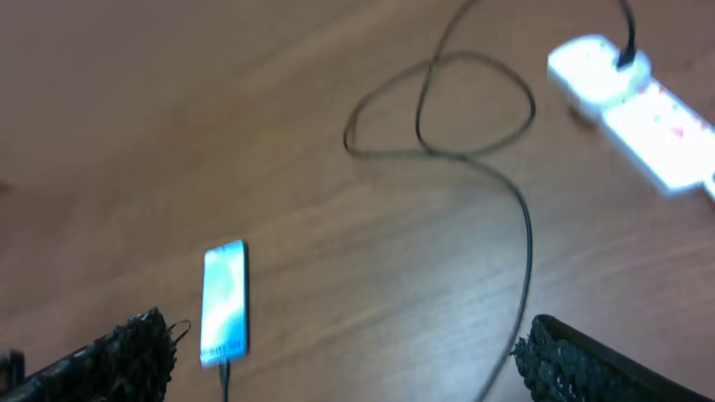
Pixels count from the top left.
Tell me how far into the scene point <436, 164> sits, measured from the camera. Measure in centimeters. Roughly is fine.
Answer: 46cm
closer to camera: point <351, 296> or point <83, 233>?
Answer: point <351, 296>
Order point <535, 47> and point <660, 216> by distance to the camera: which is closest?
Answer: point <660, 216>
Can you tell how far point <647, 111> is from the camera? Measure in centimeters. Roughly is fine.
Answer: 36cm
